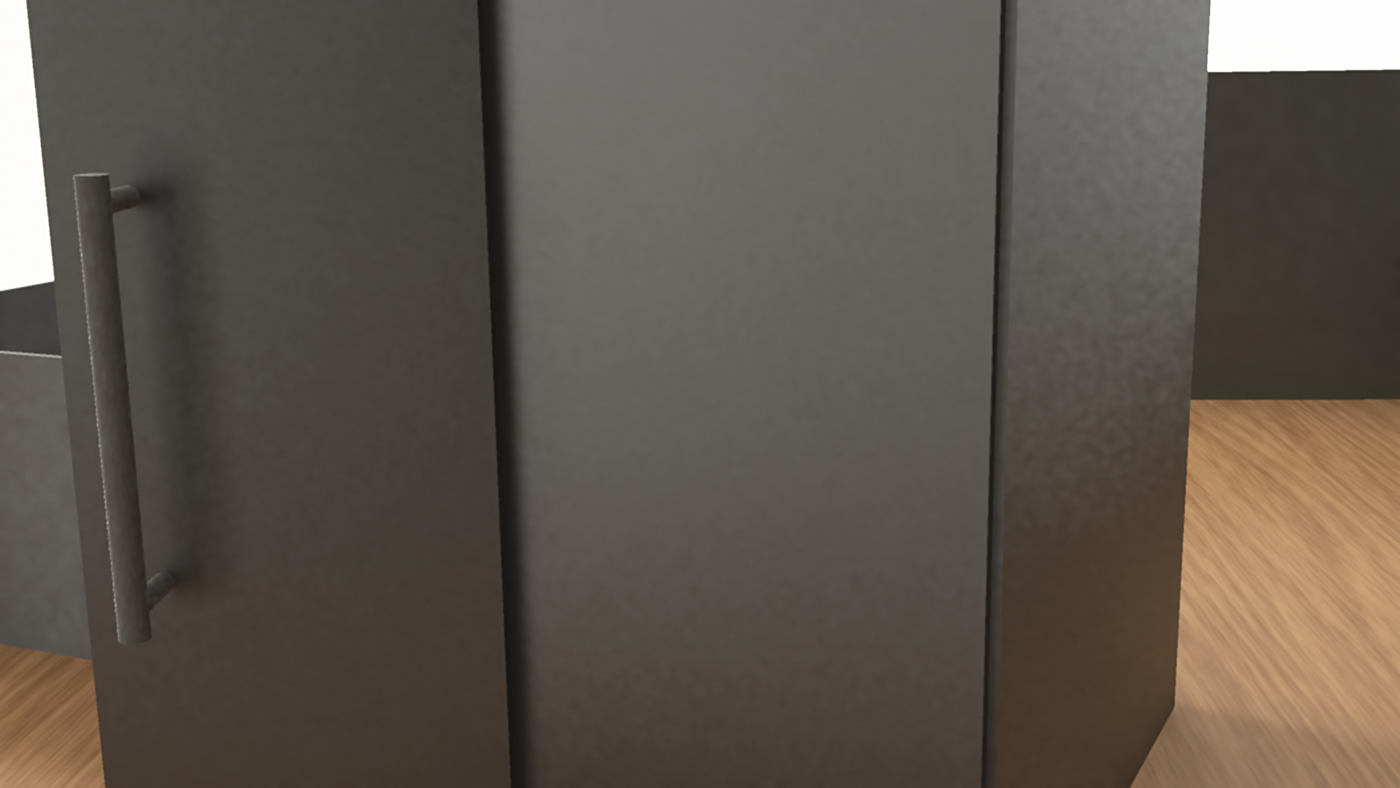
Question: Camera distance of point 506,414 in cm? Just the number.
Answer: 57.2

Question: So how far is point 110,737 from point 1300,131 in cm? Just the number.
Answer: 121.3

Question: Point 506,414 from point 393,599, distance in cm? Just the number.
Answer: 7.9

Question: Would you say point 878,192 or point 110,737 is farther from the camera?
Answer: point 110,737

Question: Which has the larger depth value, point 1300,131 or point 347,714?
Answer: point 1300,131

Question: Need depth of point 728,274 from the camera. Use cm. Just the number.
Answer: 52.0

